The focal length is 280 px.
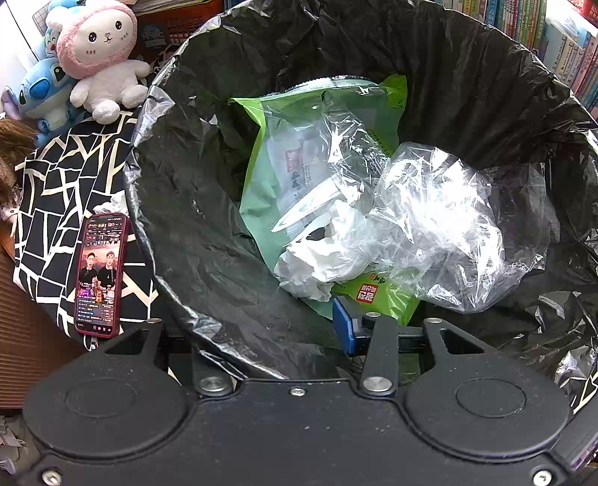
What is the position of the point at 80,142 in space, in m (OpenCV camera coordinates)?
(-0.409, -0.178, 0.389)

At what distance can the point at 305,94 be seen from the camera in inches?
7.78

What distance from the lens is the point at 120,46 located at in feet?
1.120

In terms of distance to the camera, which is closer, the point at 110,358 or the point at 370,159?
the point at 110,358

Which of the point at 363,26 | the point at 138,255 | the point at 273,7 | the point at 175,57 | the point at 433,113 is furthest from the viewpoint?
the point at 138,255

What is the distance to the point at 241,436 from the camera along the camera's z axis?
4.5 centimetres

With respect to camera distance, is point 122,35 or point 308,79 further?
point 122,35

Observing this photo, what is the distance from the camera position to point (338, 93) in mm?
204

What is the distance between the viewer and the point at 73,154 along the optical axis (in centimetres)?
37.9

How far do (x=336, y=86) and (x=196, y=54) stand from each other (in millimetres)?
116

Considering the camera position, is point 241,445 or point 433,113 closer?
point 241,445

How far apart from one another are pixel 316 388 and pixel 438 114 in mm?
252

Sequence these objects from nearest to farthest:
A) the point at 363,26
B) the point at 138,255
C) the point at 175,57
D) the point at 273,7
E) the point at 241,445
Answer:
the point at 241,445 < the point at 175,57 < the point at 273,7 < the point at 363,26 < the point at 138,255

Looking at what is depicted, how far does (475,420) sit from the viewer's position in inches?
1.65

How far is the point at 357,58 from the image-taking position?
210mm

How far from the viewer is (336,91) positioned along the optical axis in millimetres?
203

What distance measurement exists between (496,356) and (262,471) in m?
0.069

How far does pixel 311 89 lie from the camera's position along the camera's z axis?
198mm

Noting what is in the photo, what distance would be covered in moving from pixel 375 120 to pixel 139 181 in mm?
208

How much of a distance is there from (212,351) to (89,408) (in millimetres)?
41

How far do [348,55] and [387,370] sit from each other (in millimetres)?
243

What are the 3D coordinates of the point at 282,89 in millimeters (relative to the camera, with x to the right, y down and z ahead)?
(-13, -126, 217)

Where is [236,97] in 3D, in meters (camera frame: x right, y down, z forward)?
(-0.045, -0.101, 0.181)
